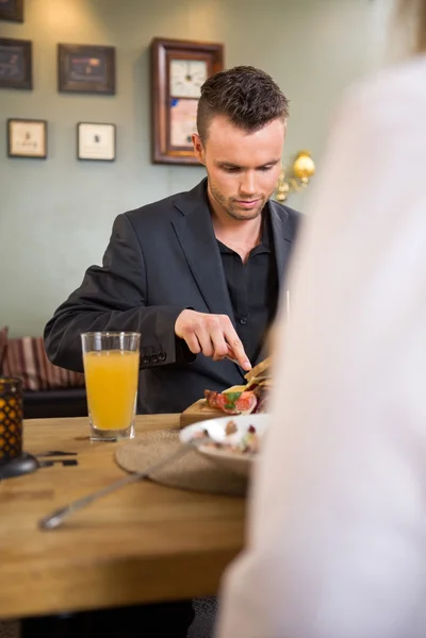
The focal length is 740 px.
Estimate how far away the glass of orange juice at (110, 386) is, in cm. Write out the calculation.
Opposite edges: (110, 332), (110, 441)
Real span ≈ 19.2 cm
Span in the image = 441 - 332 = 109 px
Distance = focal length × real span / span in the image = 740 × 19.2 / 109 = 130.3 cm
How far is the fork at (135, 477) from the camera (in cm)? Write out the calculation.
Opposite edges: (39, 528), (207, 436)
Real span ≈ 22.6 cm
Span in the image = √((207 - 39)² + (528 - 436)²) = 192 px
Distance = focal length × real span / span in the image = 740 × 22.6 / 192 = 87.1 cm
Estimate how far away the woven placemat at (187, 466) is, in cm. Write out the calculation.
Opposite edges: (117, 447), (246, 490)
Real span ≈ 19.5 cm
Span in the image = √((246 - 117)² + (490 - 447)²) = 136 px
Distance = focal length × real span / span in the image = 740 × 19.5 / 136 = 106.1 cm
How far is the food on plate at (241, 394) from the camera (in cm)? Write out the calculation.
Opposite edges: (206, 402), (270, 366)
Real span ≈ 14.6 cm
Span in the image = √((270 - 206)² + (402 - 366)²) = 73 px
Distance = focal length × real span / span in the image = 740 × 14.6 / 73 = 148.0 cm
